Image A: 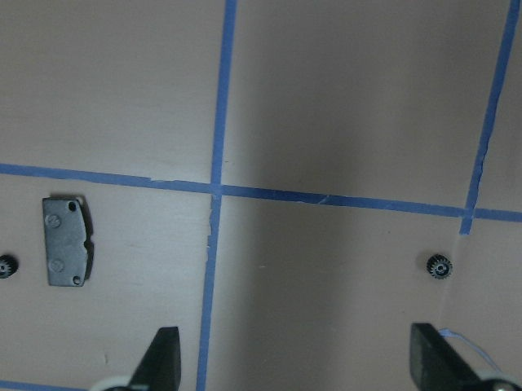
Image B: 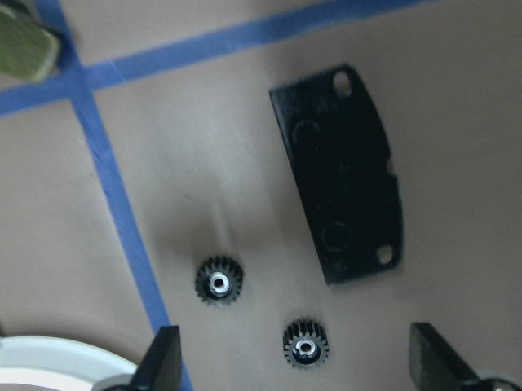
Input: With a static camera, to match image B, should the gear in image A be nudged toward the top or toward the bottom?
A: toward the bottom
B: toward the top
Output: A: toward the bottom
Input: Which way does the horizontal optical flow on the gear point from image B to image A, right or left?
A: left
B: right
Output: B: right
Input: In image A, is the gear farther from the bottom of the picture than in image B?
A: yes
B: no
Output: A: yes
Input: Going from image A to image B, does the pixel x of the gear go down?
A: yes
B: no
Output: A: yes
